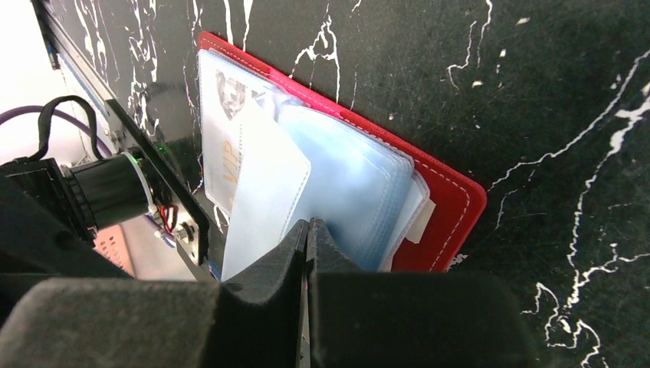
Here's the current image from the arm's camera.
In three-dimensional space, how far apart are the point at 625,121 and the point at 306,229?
Approx. 102 millimetres.
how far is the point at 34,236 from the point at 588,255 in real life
Approx. 164 millimetres.
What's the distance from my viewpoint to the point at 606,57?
Approx. 68 millimetres.
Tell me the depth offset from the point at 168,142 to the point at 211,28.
Approx. -102 millimetres.
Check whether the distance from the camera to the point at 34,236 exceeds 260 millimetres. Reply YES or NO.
NO.
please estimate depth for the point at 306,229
Approx. 135 millimetres.
